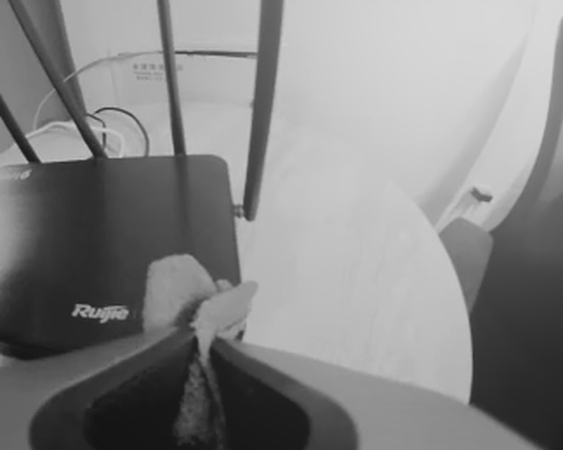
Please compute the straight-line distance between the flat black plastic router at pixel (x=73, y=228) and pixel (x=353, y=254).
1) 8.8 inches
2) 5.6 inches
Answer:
1
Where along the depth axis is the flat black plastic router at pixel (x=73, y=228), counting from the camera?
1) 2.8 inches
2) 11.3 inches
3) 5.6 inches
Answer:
3
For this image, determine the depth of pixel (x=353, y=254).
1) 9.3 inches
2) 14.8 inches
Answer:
1
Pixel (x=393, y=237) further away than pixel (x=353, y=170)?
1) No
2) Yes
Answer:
1
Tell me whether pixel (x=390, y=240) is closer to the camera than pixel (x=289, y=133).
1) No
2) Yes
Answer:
2
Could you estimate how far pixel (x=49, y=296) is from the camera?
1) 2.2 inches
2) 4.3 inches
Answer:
2
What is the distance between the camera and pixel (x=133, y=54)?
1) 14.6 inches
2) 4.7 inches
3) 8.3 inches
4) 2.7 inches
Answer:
1
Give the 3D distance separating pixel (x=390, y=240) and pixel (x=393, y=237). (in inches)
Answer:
0.3 inches
